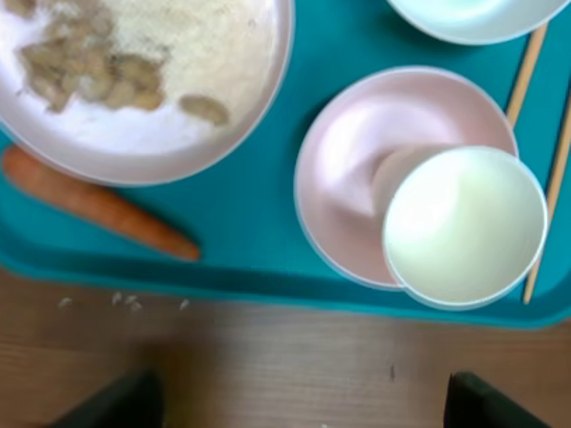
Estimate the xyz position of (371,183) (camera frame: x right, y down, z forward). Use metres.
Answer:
(0.053, -0.019, 0.282)

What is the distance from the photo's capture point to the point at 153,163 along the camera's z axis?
0.279 m

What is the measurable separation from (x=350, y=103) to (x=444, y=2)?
86 mm

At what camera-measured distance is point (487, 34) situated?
0.751ft

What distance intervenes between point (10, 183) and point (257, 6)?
174 mm

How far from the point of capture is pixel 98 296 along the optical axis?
31.6 centimetres

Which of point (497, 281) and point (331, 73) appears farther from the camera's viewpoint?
point (331, 73)

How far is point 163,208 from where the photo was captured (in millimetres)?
295

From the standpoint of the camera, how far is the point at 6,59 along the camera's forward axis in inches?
10.59

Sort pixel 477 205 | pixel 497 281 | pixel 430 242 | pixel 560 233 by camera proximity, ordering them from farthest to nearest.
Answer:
1. pixel 560 233
2. pixel 430 242
3. pixel 477 205
4. pixel 497 281

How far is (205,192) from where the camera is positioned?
292mm

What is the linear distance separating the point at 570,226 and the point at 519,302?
0.198 feet

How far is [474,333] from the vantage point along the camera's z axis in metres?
0.316

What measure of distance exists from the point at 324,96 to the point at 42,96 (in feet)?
0.534

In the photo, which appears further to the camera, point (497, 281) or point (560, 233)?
point (560, 233)

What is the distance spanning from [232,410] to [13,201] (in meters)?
0.208

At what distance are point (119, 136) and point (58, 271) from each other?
94mm

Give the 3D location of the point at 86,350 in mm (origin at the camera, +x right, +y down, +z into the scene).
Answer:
(-141, 97, 326)

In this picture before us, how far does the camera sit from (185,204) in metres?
0.294

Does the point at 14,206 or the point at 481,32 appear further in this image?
the point at 14,206

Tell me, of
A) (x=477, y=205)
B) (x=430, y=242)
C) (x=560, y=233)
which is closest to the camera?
(x=477, y=205)

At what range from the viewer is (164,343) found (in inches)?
12.74

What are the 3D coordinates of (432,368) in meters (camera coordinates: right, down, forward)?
(0.108, 0.113, 0.324)
